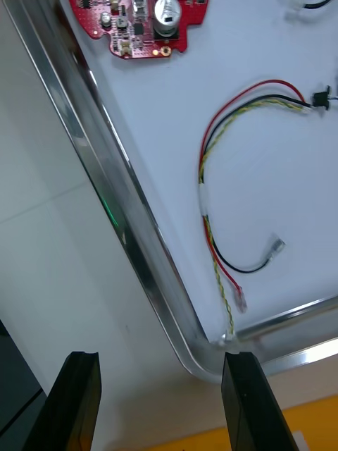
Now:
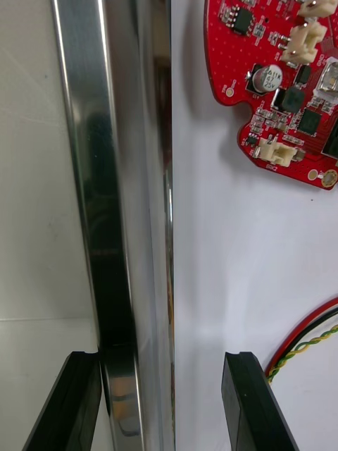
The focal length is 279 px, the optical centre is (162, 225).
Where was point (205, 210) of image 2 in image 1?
[119, 95]
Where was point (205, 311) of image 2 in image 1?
[144, 152]
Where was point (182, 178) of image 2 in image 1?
[101, 84]
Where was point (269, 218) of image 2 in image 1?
[151, 86]
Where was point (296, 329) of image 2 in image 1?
[202, 145]
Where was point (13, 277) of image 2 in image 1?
[46, 171]
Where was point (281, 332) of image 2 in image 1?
[194, 150]
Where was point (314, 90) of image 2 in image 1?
[133, 14]
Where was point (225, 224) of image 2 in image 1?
[131, 98]
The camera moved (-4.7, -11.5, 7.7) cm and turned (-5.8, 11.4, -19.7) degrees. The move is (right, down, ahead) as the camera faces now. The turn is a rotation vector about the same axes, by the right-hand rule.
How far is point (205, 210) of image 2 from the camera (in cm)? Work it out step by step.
In image 1: (119, 95)
Lens distortion: small
Without the rotation = (119, 95) rotated by (5.8, -11.4, 19.7) degrees = (114, 36)
Disparity in y = 36 − 210 = -174 px
Pixels from centre = 36 − 225 = -189 px
Depth = (focal length × move down − pixels from centre × move ahead) ÷ disparity = (279 × (-11.5) − (-189) × 7.7) ÷ (-174) = (-3208.5 − (-1455.3)) ÷ (-174) = -1753.2 ÷ (-174) = 10.1 cm
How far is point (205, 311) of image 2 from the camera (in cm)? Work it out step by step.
In image 1: (144, 152)
Lens distortion: small
Without the rotation = (144, 152) rotated by (5.8, -11.4, 19.7) degrees = (119, 107)
Disparity in y = 107 − 311 = -204 px
Pixels from centre = 107 − 225 = -118 px
Depth = (focal length × move down − pixels from centre × move ahead) ÷ disparity = (279 × (-11.5) − (-118) × 7.7) ÷ (-204) = (-3208.5 − (-908.6)) ÷ (-204) = -2299.9 ÷ (-204) = 11.3 cm
